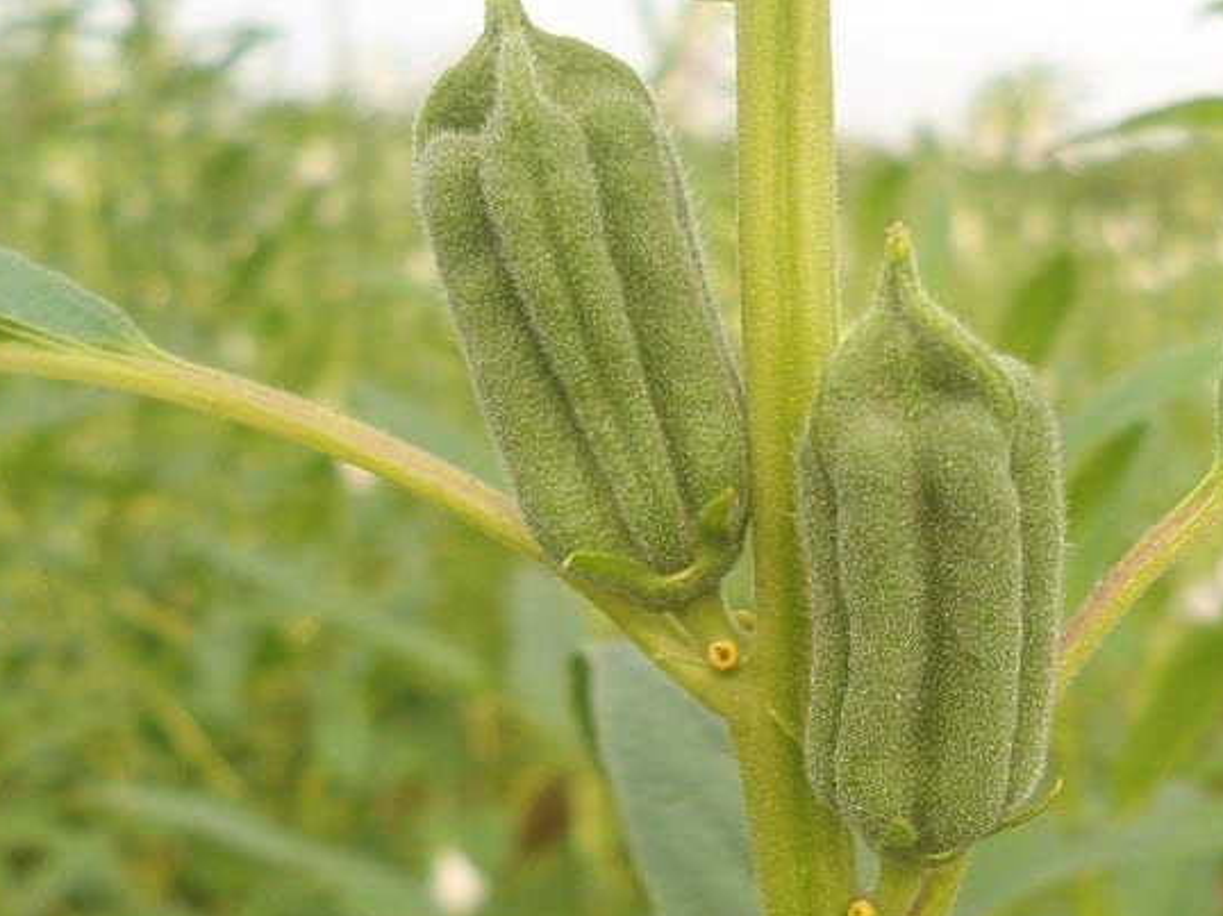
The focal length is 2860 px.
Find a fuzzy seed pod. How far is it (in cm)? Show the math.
Location: (926, 576)
Edges: (896, 226), (930, 855)
Apparent size = sqrt((930 - 896)^2 + (855 - 226)^2) = 630 px
Physical size: about 2.7 cm
Distance from the camera = focal length * physical size / apparent size = 2860 * 2.7 / 630 = 12.3 cm
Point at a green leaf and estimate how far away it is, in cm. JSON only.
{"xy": [685, 823], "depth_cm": 16.6}
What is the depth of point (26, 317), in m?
0.134
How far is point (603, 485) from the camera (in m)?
0.126
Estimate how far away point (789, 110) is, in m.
0.128
